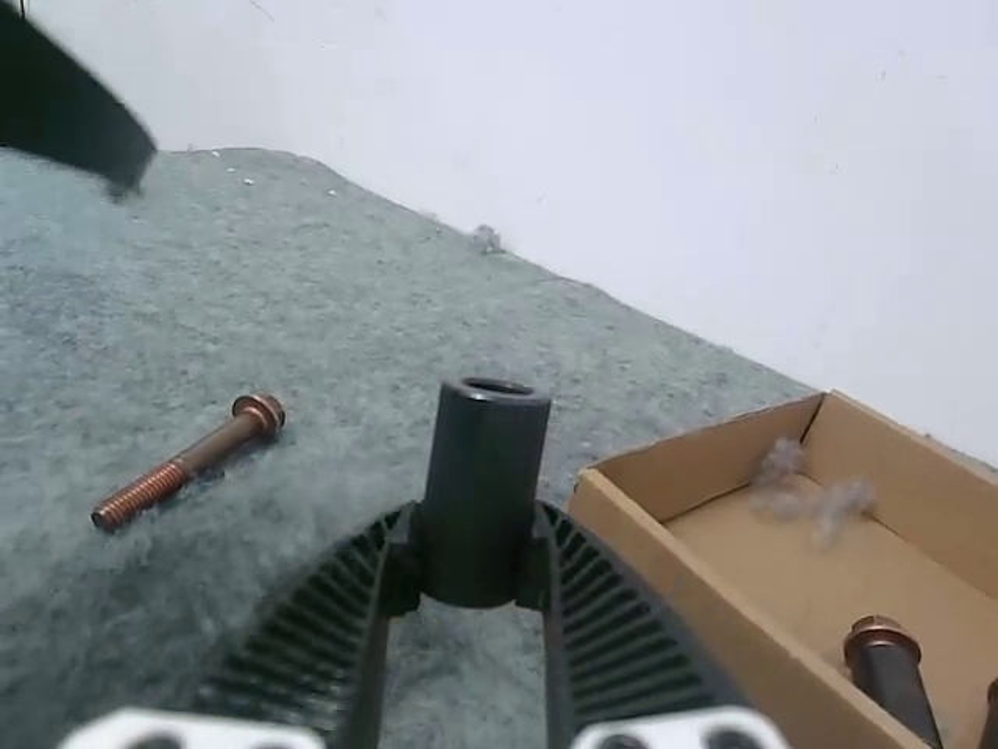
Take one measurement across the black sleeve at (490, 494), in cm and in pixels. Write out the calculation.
Real span ≈ 1.9 cm
Opposite edges: (425, 484), (535, 501)
Apparent span = sqrt((535 - 425)^2 + (501 - 484)^2) = 111 px
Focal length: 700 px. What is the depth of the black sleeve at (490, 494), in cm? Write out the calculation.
Depth = focal length * real span / apparent span = 700 * 1.9 / 111 = 12.0 cm
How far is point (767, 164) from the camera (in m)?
0.416
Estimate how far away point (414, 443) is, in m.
0.280
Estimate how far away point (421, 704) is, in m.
0.177
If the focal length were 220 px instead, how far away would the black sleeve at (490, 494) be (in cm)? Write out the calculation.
Depth = focal length * real span / apparent span = 220 * 1.9 / 111 = 3.8 cm
